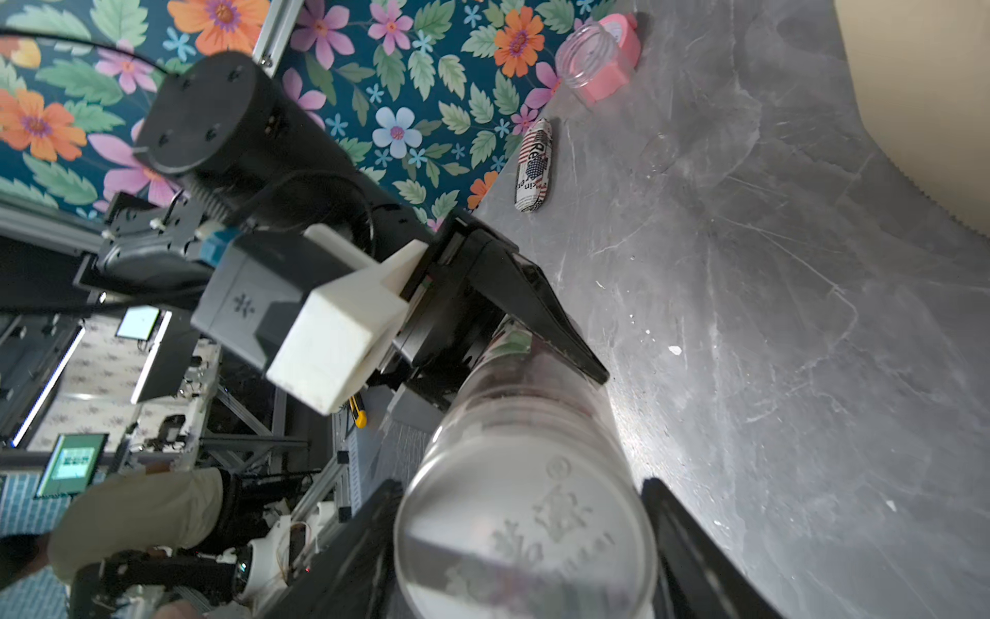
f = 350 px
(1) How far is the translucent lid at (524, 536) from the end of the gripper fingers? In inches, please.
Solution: 0.8
